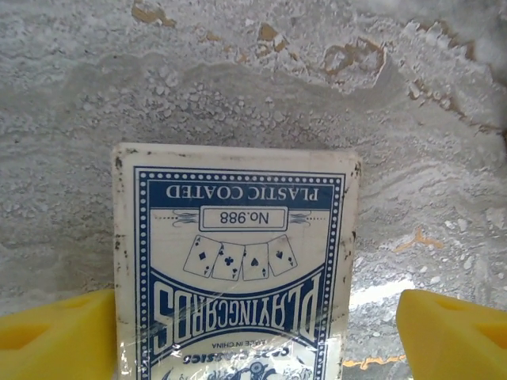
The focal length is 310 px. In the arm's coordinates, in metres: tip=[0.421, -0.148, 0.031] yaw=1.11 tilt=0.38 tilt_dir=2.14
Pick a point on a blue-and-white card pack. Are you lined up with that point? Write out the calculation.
Blue-and-white card pack: pixel (234, 237)
Where the gripper would land: (261, 307)
Error right in the image ≈ -0.008 m
Error up in the image ≈ 0.024 m
Image right, in the arm's axes = (cos(yaw), sin(yaw)) = (cos(1.11), sin(1.11)) = (0.445, 0.896)
Image up, in the arm's axes = (-sin(yaw), cos(yaw)) = (-0.896, 0.445)
Move = error right × image right + error up × image up = -0.008 × (0.445, 0.896) + 0.024 × (-0.896, 0.445) = (-0.025, 0.004) m
Goal = tip + move = (0.421, -0.148) + (-0.025, 0.004) = (0.396, -0.144) m
Distance to move = √((-0.025)² + 0.004²) = 0.025 m
Lined up (within 0.02 m)? 0.025 ≥ 0.02, so no
